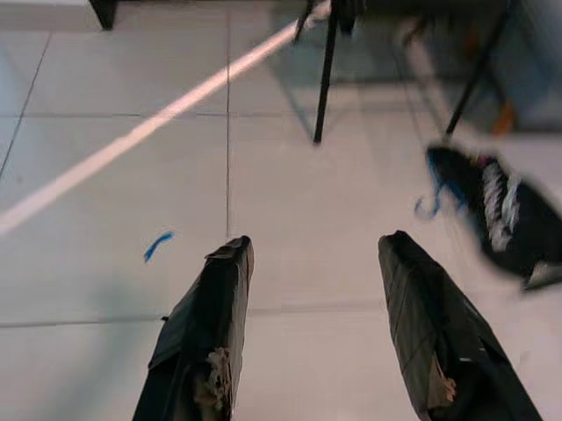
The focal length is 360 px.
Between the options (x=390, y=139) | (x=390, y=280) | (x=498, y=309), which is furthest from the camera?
(x=390, y=139)

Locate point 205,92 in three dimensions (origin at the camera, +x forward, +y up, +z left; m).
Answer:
(0.988, 0.322, 0.219)

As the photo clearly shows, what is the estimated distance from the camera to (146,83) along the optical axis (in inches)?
38.96

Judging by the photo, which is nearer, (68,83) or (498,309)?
(498,309)

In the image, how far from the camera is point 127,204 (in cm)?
83.8

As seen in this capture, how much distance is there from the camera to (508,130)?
0.92 m

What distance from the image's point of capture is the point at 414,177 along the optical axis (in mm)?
892

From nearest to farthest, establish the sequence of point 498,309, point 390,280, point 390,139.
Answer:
1. point 390,280
2. point 498,309
3. point 390,139

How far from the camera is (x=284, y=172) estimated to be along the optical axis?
889 mm

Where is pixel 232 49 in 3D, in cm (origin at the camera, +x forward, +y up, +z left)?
(106.5, 47.9, 15.3)

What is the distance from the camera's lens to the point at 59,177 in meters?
0.86

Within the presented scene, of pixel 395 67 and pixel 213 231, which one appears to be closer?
pixel 213 231

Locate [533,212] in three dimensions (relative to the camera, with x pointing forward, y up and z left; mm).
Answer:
(818, -15, -590)

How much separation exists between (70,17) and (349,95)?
2.779ft

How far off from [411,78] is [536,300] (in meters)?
0.67

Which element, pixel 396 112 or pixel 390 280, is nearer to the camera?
pixel 390 280

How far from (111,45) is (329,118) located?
0.69 m

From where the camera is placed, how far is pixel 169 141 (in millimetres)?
914

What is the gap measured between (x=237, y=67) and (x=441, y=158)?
0.63 m

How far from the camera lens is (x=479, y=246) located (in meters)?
0.82

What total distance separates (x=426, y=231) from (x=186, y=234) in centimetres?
56.5

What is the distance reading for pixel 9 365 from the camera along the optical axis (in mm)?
666

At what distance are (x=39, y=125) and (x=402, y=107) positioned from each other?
98.4cm
